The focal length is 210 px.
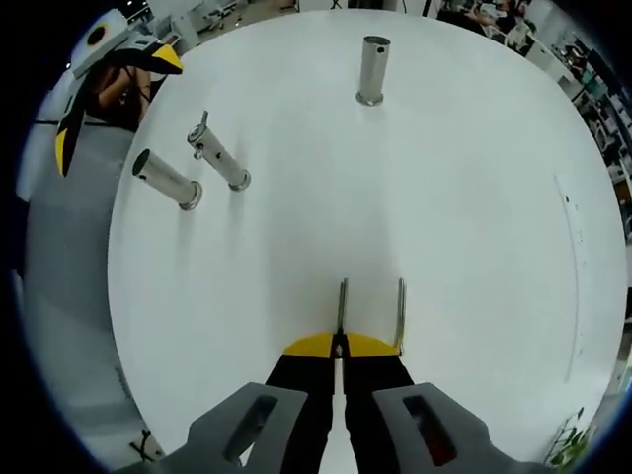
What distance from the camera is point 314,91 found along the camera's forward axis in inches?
6.41

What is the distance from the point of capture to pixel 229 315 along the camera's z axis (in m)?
0.13

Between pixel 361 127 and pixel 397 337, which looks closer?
pixel 397 337

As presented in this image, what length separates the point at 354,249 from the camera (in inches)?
5.23

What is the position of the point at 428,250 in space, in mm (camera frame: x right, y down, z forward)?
(66, 5, 130)

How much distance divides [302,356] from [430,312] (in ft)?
0.28

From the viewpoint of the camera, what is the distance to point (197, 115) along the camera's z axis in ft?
0.56

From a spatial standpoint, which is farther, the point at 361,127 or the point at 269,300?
the point at 361,127

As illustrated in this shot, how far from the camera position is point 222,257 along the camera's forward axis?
0.449 feet

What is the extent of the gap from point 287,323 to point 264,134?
148mm

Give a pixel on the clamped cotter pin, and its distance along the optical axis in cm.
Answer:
[343,307], 12.6 cm

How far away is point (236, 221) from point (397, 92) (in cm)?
18.8

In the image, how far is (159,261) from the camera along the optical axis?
14.0 cm

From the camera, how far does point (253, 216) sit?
5.55 inches

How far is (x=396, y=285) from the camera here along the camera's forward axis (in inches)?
4.99

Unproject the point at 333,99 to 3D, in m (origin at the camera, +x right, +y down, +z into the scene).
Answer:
(0.004, -0.130, 0.159)

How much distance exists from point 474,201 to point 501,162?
0.225ft
